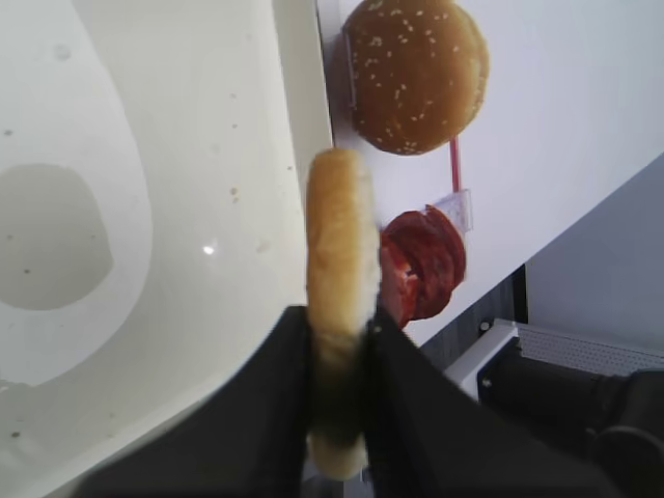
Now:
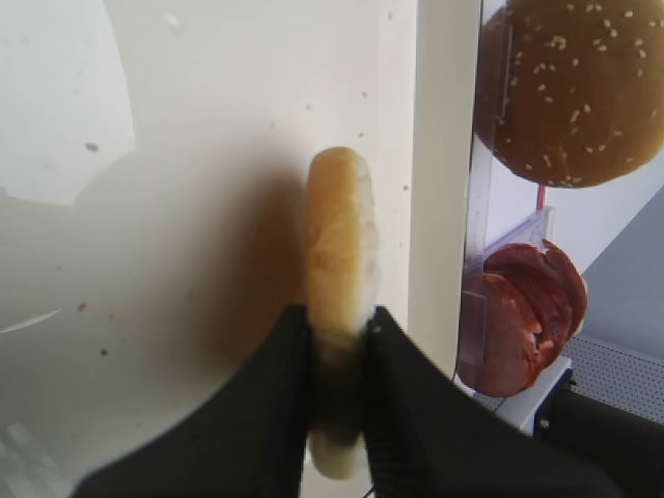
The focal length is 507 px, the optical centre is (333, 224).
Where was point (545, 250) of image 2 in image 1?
[426, 212]
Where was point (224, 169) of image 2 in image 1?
[110, 146]
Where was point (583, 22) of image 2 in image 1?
[390, 23]
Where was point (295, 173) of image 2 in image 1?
[174, 151]
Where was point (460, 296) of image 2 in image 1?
hidden
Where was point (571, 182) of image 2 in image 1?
[410, 146]
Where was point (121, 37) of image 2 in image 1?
[20, 60]
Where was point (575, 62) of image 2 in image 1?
[389, 54]
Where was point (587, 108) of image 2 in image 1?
[403, 86]
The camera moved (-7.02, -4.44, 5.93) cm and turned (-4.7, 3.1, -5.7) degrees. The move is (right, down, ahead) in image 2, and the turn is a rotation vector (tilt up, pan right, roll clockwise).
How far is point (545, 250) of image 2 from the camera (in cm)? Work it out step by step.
In image 1: (426, 212)
Lens distortion: small
Without the rotation = (426, 212) rotated by (4.7, -3.1, 5.7) degrees = (401, 178)
Shift in x = 401 - 545 = -144 px
Pixels from centre = 401 - 333 = 68 px
Depth = (focal length × move right - pixels from centre × move ahead) / shift = (507 × (-7.02) - 68 × 5.93) / (-144) = (-3559.14 - 403.24) / (-144) = -3962.38 / (-144) = 27.5 cm
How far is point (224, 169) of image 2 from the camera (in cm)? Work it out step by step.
In image 1: (110, 146)
Lens distortion: small
Without the rotation = (110, 146) rotated by (4.7, -3.1, 5.7) degrees = (83, 76)
Shift in x = 83 - 224 = -141 px
Pixels from centre = 83 - 333 = -250 px
Depth = (focal length × move right - pixels from centre × move ahead) / shift = (507 × (-7.02) - (-250) × 5.93) / (-141) = (-3559.14 - (-1482.5)) / (-141) = -2076.64 / (-141) = 14.7 cm
